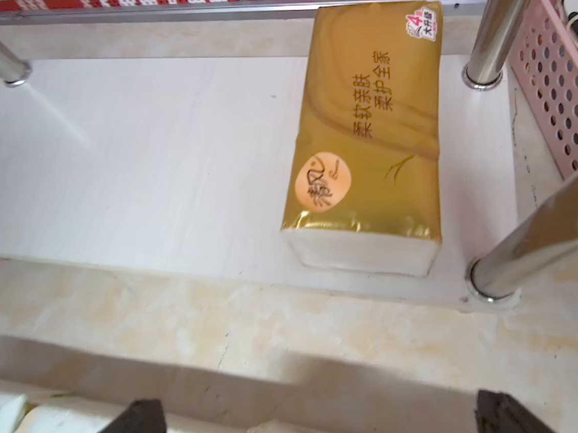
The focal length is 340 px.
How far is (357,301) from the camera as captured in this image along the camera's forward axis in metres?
0.29

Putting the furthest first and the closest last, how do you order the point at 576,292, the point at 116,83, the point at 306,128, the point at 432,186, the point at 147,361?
the point at 116,83, the point at 147,361, the point at 576,292, the point at 306,128, the point at 432,186

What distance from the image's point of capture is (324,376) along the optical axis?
0.28 m

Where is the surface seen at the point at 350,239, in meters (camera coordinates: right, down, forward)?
(0.033, 0.011, 0.180)

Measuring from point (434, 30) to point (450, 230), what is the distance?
12.1 cm

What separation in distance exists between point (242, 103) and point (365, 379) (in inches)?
9.67

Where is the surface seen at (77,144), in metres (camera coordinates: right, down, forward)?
(-0.195, -0.062, 0.339)

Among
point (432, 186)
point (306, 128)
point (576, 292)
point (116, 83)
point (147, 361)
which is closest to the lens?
point (432, 186)

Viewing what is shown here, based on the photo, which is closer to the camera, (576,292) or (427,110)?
(427,110)

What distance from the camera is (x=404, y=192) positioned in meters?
0.17

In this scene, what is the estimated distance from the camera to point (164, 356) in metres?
0.31

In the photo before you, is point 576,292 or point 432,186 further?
point 576,292

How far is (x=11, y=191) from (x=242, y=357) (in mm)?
253

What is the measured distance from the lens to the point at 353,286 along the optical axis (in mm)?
233

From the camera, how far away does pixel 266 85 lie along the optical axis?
1.043 feet

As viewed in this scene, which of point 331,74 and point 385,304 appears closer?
point 331,74

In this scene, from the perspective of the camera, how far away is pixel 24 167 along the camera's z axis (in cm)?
34.1

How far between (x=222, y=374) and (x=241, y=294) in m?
0.07

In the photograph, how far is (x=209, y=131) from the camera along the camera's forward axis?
31.2 centimetres

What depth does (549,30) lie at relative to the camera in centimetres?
27.0

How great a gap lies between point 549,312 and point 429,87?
20.0cm

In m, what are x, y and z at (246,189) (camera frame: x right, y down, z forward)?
(-0.032, -0.020, 0.281)
